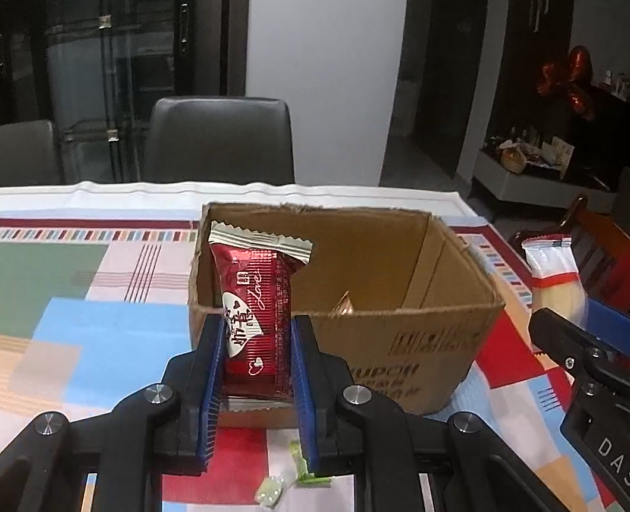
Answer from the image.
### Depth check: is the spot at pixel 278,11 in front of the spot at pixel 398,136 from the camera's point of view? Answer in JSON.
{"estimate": true}

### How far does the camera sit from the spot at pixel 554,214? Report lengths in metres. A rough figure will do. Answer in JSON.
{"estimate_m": 2.38}

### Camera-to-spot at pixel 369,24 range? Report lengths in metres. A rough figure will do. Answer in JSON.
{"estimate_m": 1.17}

